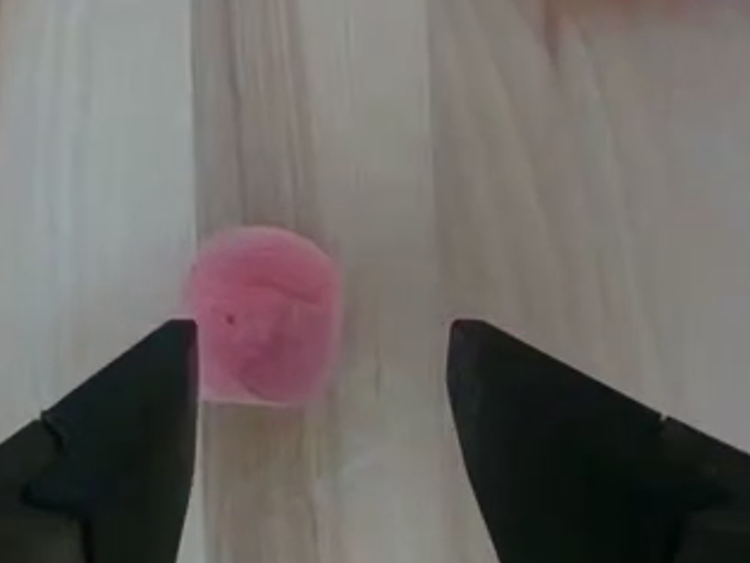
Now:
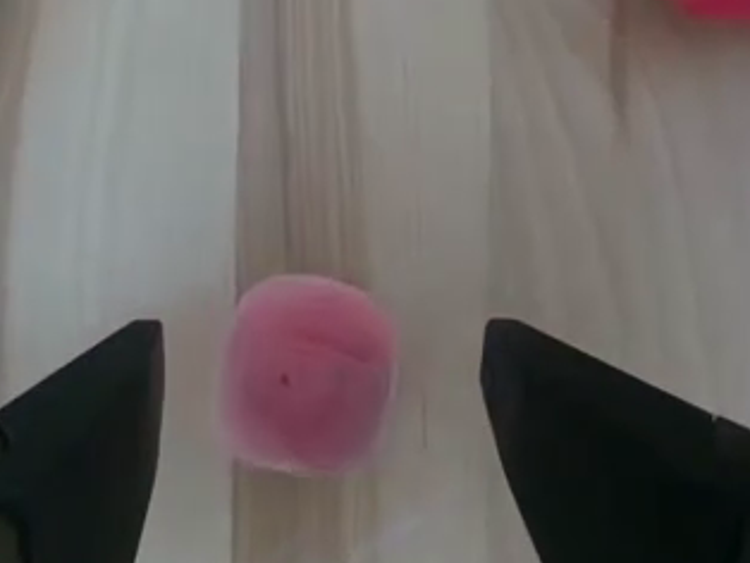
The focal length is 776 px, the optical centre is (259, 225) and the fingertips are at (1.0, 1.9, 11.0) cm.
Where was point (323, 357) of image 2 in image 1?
[274, 300]
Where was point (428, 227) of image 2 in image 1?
[375, 179]
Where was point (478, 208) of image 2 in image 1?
[422, 159]
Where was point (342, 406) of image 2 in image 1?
[288, 345]
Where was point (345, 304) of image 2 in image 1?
[293, 251]
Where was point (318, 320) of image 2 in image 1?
[268, 267]
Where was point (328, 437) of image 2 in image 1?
[277, 373]
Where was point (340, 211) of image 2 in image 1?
[291, 168]
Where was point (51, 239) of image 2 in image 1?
[25, 208]
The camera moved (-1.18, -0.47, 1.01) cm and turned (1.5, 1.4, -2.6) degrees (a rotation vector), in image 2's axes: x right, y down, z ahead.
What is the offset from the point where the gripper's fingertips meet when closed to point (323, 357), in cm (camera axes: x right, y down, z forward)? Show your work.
In image 1: (274, 300)
Lens distortion: small
Without the rotation = (274, 300) rotated by (-1.5, -1.4, 2.6) degrees = (251, 321)
Disparity in x = 251 − 323 = -72 px
Pixels from centre = 251 − 259 = -8 px
Depth = (focal length × move right − pixels from centre × move ahead) / disparity = (776 × (-1.18) − (-8) × 1.01) / (-72) = (-915.68 − (-8.08)) / (-72) = -907.6 / (-72) = 12.6 cm
Right of the camera = (x − centre x) × depth / focal length = (323 − 259) × 12.6 / 776 = 1.0 cm
Down from the camera = (y − centre y) × depth / focal length = (357 − 225) × 12.6 / 776 = 2.1 cm
Offset = (right, down, depth) − fingertips = (1.0, 2.1, 12.6) − (1.0, 1.9, 11.0) = (0.0, 0.2, 1.6) cm
Is that point where the fingertips would close? maybe
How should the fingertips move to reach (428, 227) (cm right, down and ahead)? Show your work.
In image 1: (375, 179)
Lens distortion: small
Without the rotation = (375, 179) rotated by (-1.5, -1.4, 2.6) degrees = (357, 204)
Disparity in x = 357 − 428 = -71 px
Pixels from centre = 357 − 259 = 98 px
Depth = (focal length × move right − pixels from centre × move ahead) / disparity = (776 × (-1.18) − 98 × 1.01) / (-71) = (-915.68 − 98.98) / (-71) = -1014.66 / (-71) = 14.3 cm
Right of the camera = (x − centre x) × depth / focal length = (428 − 259) × 14.3 / 776 = 3.1 cm
Down from the camera = (y − centre y) × depth / focal length = (227 − 225) × 14.3 / 776 = 0.0 cm
Offset = (right, down, depth) − fingertips = (3.1, 0.0, 14.3) − (1.0, 1.9, 11.0) = (2.1, -1.9, 3.3) cm
Is that point where the fingertips would close? no
